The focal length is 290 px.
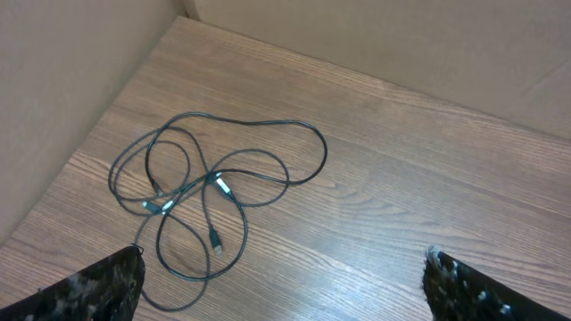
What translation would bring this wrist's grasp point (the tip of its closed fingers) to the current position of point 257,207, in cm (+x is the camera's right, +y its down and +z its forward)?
(-4.9, 4.6, 40.7)

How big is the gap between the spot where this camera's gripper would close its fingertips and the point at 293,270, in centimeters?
39.3

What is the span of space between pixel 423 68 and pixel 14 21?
2.126 feet

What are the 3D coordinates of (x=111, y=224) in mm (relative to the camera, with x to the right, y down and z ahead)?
(-297, 107, 488)

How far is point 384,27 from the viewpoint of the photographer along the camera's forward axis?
506mm

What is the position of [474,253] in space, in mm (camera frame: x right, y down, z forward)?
(310, 153, 474)

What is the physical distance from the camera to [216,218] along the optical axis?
0.494 m

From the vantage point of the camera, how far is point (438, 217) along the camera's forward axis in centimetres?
49.7

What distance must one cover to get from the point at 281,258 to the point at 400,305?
19.6 cm

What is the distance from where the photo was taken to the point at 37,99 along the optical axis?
0.454 metres

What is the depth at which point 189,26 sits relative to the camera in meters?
0.668

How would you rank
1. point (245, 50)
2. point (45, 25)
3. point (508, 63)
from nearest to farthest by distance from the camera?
point (45, 25), point (508, 63), point (245, 50)

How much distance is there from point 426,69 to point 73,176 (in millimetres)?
683

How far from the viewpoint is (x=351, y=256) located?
18.54 inches

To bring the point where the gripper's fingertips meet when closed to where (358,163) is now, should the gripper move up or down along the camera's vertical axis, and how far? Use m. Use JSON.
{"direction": "up", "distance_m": 0.029}

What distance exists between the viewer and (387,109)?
1.911 ft

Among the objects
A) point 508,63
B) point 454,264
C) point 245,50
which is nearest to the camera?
point 454,264

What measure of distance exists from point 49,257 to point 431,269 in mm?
584

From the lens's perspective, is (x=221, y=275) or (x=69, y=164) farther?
(x=69, y=164)

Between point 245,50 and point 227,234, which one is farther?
point 245,50

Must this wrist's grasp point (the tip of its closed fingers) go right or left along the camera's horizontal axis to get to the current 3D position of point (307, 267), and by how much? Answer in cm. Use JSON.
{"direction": "right", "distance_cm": 3.5}

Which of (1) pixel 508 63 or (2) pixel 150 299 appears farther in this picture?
(1) pixel 508 63

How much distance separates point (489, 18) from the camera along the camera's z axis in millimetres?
427

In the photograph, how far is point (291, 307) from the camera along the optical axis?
442 millimetres

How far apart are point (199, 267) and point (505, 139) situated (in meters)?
0.612

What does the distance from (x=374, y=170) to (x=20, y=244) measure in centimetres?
61.3

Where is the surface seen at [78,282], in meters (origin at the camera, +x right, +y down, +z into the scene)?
(-0.049, 0.029, 0.068)
